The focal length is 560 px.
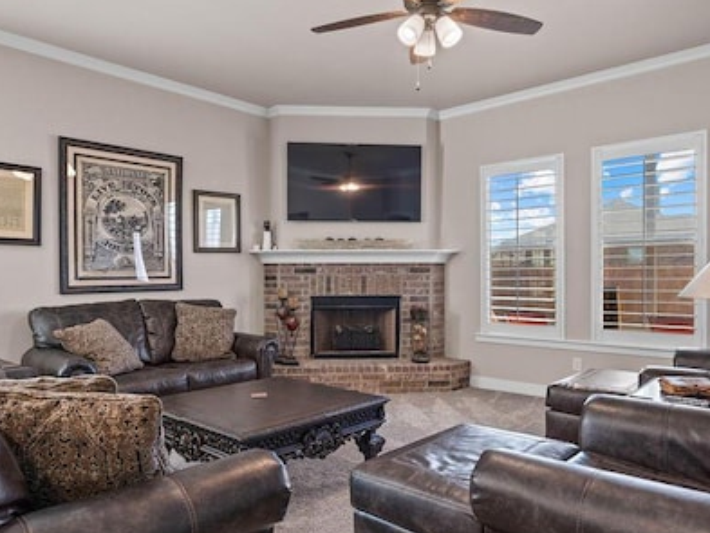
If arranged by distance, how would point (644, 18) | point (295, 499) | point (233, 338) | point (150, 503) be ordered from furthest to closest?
1. point (233, 338)
2. point (644, 18)
3. point (295, 499)
4. point (150, 503)

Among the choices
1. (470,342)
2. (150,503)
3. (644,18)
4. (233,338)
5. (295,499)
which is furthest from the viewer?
(470,342)

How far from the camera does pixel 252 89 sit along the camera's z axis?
5.33 m

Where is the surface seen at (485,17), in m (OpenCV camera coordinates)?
(0.66, -1.26, 2.87)

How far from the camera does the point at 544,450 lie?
2238mm

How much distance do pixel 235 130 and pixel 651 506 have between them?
5.21 metres

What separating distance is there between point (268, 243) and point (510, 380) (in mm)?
2764

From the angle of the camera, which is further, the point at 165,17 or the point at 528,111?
the point at 528,111

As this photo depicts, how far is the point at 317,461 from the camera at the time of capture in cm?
343

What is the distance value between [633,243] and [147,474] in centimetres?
443

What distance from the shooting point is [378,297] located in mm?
5796

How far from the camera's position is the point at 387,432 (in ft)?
13.2

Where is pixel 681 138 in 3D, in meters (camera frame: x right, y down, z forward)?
(2.59, -1.01, 4.44)

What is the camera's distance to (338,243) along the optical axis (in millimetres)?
5814

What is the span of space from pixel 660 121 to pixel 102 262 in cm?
473

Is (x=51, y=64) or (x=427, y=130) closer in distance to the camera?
(x=51, y=64)

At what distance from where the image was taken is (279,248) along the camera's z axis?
587 centimetres

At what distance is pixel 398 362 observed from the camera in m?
5.49

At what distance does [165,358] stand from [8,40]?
261 centimetres

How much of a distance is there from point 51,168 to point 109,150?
496 millimetres

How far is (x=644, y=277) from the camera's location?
4.66 metres

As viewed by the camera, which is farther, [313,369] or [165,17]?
[313,369]

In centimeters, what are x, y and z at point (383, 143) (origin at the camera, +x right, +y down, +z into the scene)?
(30, -127, 588)
